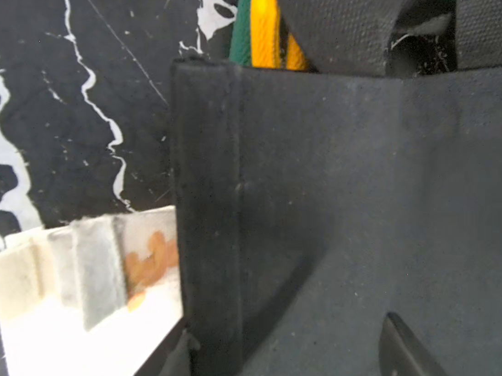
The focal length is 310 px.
> Tell me if the bag @ (431,198) is further right than the fingers.
Yes
> What forward advance puts the fingertips level with the bag @ (431,198)? I need it in cm. Tell me briefly.
5.1 cm or so.
> Work out whether, in its camera frame, the gripper shifts up or down to point straight at the bag @ (431,198). Tell me briefly.
In the picture, up.
